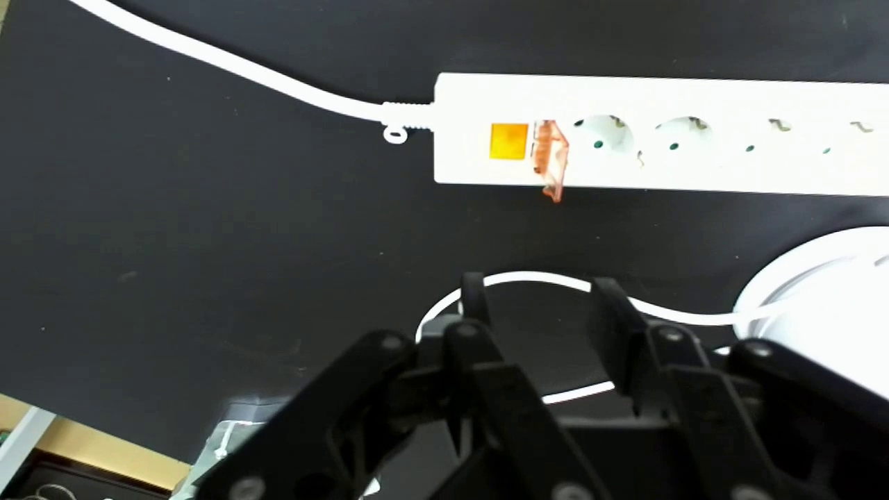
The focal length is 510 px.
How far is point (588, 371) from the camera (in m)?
0.449
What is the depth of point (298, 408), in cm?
9.6
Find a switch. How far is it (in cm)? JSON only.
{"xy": [509, 141], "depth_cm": 27.4}
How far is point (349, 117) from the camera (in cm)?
30.2
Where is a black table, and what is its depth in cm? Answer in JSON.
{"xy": [209, 229], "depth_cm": 35.9}
